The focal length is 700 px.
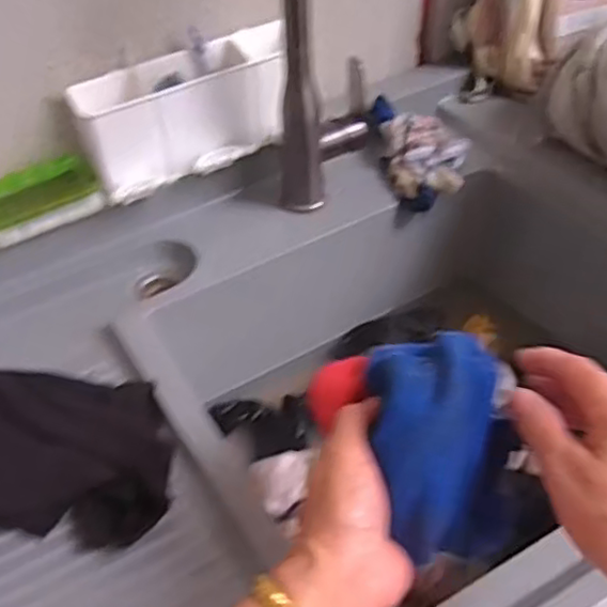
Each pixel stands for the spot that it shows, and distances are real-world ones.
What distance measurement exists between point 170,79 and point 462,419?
52.0 centimetres

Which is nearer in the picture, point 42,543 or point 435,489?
point 435,489

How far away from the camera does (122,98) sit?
2.380 feet

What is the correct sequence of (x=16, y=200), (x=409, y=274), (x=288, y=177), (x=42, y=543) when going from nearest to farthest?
1. (x=42, y=543)
2. (x=16, y=200)
3. (x=288, y=177)
4. (x=409, y=274)

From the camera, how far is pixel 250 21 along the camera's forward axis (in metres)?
0.78

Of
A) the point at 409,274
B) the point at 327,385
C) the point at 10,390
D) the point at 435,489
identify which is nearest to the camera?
the point at 435,489

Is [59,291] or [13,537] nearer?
[13,537]

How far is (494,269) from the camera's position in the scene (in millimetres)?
954

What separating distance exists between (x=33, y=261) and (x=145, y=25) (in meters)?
0.27

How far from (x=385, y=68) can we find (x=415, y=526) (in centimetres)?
70.2

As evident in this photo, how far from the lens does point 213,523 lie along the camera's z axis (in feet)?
1.72

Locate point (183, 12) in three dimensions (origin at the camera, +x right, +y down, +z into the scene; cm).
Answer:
(-12.7, -30.5, 75.2)

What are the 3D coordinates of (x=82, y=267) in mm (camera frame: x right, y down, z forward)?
(-236, -38, 741)

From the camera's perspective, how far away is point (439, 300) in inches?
35.22

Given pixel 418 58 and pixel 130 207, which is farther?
pixel 418 58

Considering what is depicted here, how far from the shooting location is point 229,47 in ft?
2.52

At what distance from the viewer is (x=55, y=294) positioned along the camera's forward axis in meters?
0.73

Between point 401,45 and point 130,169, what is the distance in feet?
1.33

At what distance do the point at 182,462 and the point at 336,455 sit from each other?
0.725 ft

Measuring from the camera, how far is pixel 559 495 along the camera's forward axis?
0.34m

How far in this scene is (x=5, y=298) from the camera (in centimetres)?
71.4

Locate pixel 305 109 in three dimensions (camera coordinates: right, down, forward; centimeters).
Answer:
(0.1, -19.8, 73.6)

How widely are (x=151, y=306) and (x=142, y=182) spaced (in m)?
0.13
